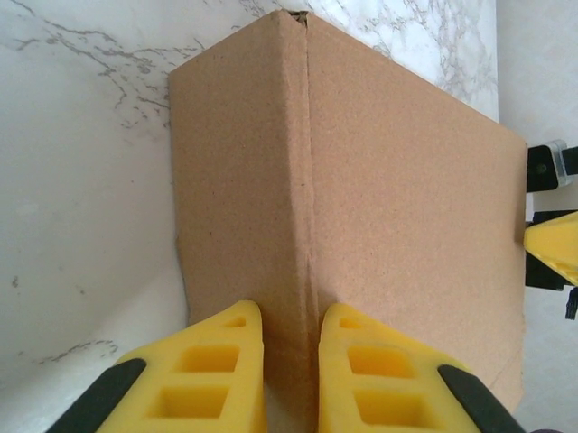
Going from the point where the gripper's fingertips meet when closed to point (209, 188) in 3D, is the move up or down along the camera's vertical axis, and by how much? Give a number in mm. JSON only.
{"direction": "up", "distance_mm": 37}

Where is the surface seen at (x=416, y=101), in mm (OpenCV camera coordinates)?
(49, -43, 134)

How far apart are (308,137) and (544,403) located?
0.923 meters

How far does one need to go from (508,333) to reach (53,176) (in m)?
0.290

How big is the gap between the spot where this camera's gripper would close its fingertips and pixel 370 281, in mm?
31

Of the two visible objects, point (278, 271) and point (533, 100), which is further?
point (533, 100)

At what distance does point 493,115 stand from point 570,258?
0.418m

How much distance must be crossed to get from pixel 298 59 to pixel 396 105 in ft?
0.168

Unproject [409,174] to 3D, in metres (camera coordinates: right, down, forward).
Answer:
(0.045, -0.015, 0.129)

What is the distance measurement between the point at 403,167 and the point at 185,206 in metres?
0.076

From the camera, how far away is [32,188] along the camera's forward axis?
0.082 metres

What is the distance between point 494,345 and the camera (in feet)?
0.743

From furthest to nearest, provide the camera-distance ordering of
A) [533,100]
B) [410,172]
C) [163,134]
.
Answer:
[533,100]
[410,172]
[163,134]

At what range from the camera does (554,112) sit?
1.994ft

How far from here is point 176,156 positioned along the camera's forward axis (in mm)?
108

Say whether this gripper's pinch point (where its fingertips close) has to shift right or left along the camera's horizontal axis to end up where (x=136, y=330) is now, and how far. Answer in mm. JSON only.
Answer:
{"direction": "left", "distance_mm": 45}

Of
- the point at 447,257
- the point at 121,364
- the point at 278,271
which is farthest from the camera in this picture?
the point at 447,257

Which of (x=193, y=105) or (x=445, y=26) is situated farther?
(x=445, y=26)

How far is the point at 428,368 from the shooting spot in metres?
0.063

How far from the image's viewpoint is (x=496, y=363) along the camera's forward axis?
0.759 feet

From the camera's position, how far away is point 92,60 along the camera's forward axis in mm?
92

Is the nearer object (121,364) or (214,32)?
(121,364)

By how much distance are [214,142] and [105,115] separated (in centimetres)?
3.0

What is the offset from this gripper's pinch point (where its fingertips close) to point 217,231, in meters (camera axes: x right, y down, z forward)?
(-0.021, -0.025, 0.005)

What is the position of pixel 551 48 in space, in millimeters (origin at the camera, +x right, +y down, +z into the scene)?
(446, -282, 593)

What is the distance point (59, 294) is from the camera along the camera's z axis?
0.086 meters

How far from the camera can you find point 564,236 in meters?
0.234
